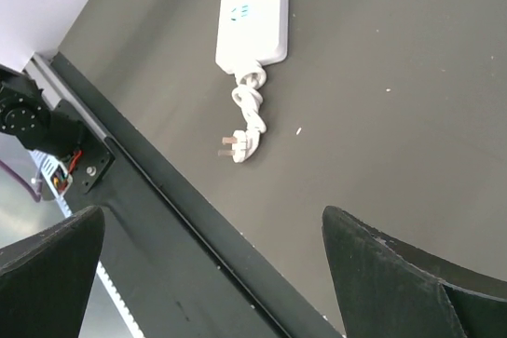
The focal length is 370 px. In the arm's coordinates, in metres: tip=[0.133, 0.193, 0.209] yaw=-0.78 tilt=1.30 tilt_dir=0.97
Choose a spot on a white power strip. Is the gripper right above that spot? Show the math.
White power strip: at (253, 6)
Spot straight below the gripper: (342, 261)
Gap right in the image: about -0.055 m
Gap up in the image: about 0.279 m
Image right, in the arm's axes = (cos(yaw), sin(yaw)) = (cos(-0.78), sin(-0.78)) = (0.711, -0.703)
Image up, in the arm's axes = (-sin(yaw), cos(yaw)) = (0.703, 0.711)
Move = gap right * image right + gap up * image up = -0.055 * (0.711, -0.703) + 0.279 * (0.703, 0.711) = (0.157, 0.237) m
Goal = tip + move = (0.133, 0.193) + (0.157, 0.237) = (0.290, 0.430) m
Length of the move = sqrt(0.157^2 + 0.237^2) = 0.284 m
Lined up (within 0.02 m)? 0.284 >= 0.02, so no
